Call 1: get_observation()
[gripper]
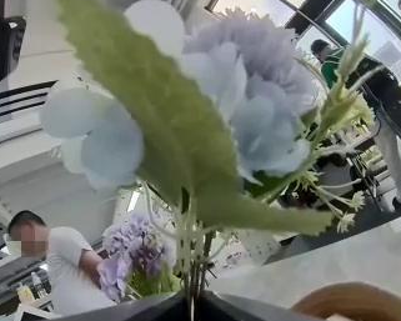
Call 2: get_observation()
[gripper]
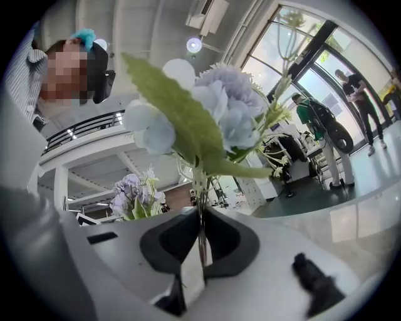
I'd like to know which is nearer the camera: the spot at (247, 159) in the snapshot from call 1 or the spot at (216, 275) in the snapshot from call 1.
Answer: spot at (247, 159) in the snapshot from call 1
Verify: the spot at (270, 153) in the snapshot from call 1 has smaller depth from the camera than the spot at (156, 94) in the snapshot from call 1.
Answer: no
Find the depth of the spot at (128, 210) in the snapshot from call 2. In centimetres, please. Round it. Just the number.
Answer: 18
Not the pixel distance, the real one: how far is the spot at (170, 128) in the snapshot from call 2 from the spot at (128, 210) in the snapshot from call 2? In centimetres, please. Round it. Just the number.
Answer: 23
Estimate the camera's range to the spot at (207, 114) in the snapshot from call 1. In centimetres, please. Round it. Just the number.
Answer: 8
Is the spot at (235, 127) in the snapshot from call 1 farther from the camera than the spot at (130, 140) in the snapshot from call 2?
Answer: no
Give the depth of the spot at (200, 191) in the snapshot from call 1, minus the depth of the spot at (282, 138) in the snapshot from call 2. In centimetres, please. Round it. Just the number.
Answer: -186
